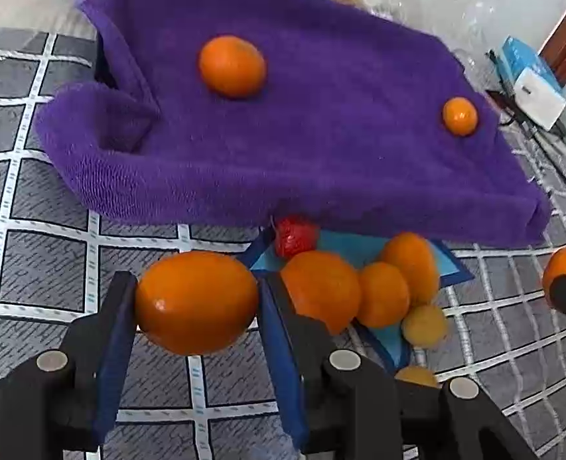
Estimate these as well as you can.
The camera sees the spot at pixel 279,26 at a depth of 31.0 cm.
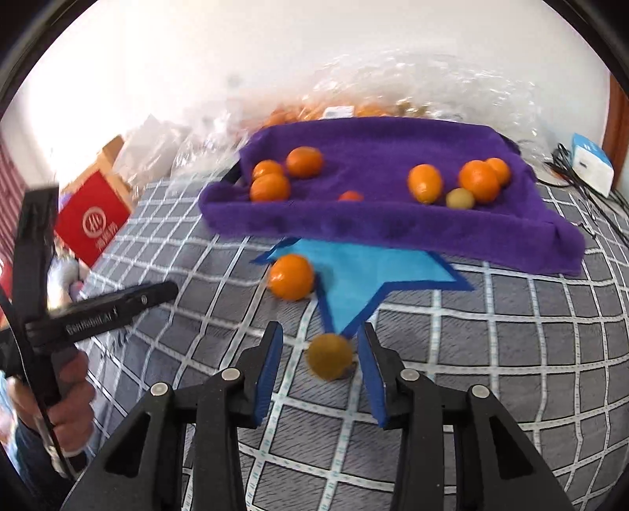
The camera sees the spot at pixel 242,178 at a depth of 26.1 cm.
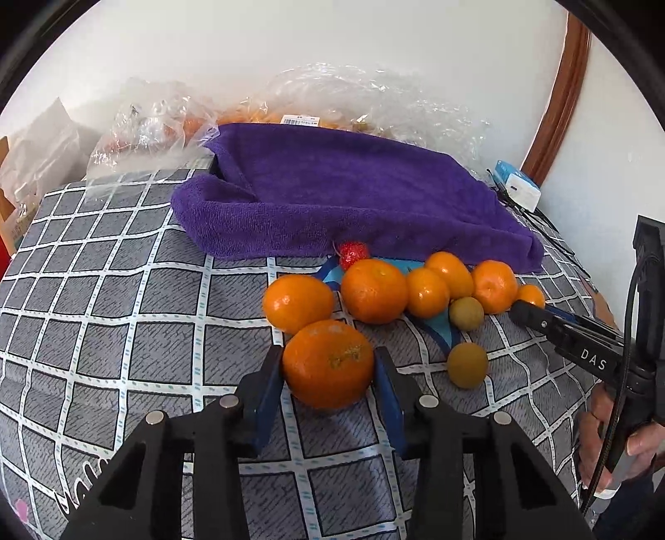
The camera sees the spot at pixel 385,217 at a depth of 16.3 cm.
